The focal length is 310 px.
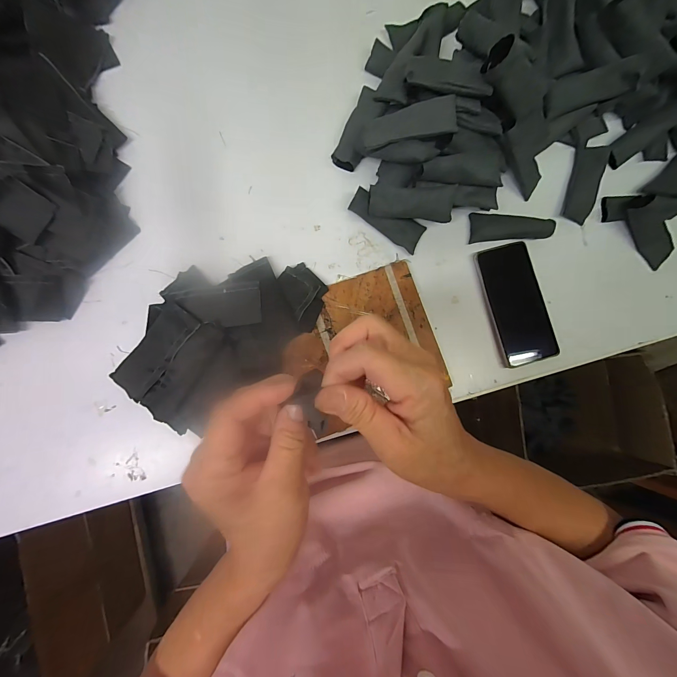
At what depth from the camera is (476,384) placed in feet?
1.384

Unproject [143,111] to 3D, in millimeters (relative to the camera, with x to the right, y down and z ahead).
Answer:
(-259, -302, 415)

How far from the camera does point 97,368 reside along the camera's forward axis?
38.6 cm

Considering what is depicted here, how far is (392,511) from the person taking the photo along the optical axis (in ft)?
0.912

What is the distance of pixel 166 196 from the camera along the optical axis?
409 mm

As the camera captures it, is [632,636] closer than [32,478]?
Yes

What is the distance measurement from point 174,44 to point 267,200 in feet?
0.859

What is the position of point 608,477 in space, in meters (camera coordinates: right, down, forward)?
(0.759, 0.391, 0.878)

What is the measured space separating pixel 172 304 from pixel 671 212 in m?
0.663

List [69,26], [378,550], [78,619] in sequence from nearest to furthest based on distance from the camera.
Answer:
[378,550]
[69,26]
[78,619]

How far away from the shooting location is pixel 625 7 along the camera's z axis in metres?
0.342

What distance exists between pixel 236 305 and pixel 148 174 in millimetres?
217

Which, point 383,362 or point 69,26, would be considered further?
point 69,26

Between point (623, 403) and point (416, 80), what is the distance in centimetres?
90.9

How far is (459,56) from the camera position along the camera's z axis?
0.390 metres

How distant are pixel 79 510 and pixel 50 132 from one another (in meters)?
0.438

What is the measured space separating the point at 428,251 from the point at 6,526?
2.031 ft

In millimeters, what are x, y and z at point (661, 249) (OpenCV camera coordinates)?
(452, -125, 438)

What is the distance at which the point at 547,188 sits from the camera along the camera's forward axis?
0.444 meters

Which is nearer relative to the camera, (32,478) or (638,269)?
(32,478)

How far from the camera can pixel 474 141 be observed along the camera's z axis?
0.368 metres

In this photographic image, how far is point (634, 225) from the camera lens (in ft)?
1.399

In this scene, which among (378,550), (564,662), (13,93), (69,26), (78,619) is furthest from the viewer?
(78,619)
